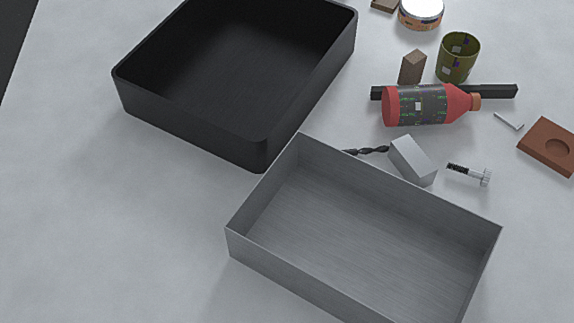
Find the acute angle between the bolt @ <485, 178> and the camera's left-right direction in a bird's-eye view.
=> 23°
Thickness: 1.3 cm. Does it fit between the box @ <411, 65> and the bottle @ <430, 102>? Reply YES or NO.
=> YES
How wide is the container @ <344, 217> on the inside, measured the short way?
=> 18.3 cm
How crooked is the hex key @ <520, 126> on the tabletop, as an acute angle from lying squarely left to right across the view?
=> 49°
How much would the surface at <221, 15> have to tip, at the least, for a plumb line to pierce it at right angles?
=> 0°
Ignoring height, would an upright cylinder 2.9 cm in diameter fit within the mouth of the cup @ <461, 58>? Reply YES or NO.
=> YES
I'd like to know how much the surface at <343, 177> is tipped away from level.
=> 90°
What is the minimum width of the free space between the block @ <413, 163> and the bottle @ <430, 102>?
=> 3.0 cm
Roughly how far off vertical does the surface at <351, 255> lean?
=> 90°
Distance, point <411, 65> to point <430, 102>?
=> 8.4 cm
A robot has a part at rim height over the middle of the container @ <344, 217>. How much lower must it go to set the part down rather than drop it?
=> 8.4 cm
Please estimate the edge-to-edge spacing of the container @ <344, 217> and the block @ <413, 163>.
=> 4.8 cm
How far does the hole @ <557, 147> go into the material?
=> 0.7 cm
